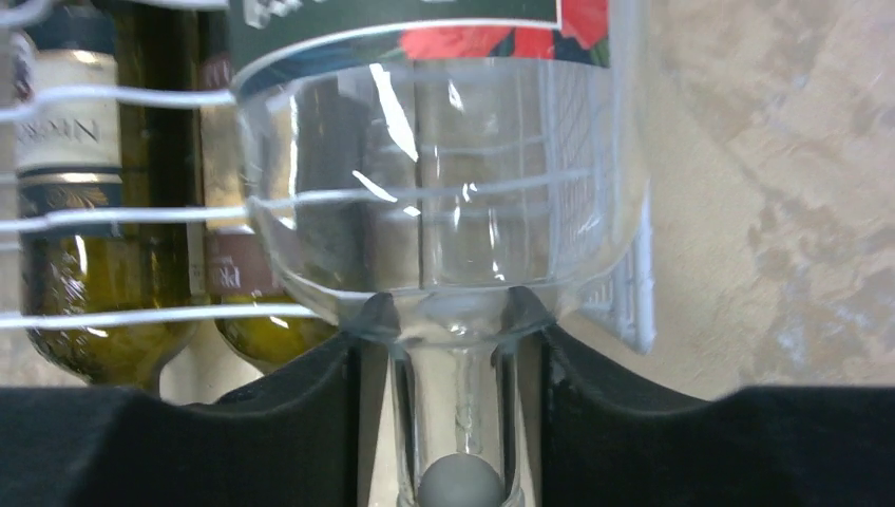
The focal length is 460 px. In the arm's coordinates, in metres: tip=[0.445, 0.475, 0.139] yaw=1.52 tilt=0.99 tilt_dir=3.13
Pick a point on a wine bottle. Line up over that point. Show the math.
Wine bottle: at (103, 150)
Spot straight below the gripper: (451, 307)
Error right in the picture ≈ -0.157 m
Error up in the picture ≈ 0.068 m
Picture right, in the arm's axes = (cos(yaw), sin(yaw)) = (cos(1.52), sin(1.52)) = (0.051, 0.999)
Picture up, in the arm's axes = (-sin(yaw), cos(yaw)) = (-0.999, 0.051)
Move = error right * picture right + error up * picture up = -0.157 * (0.051, 0.999) + 0.068 * (-0.999, 0.051) = (-0.076, -0.153) m
Target = tip + move = (0.445, 0.475) + (-0.076, -0.153) = (0.369, 0.322) m
Length of the move = sqrt((-0.076)^2 + (-0.153)^2) = 0.171 m
Lined up before the move (within 0.02 m)? 0.171 >= 0.02, so no
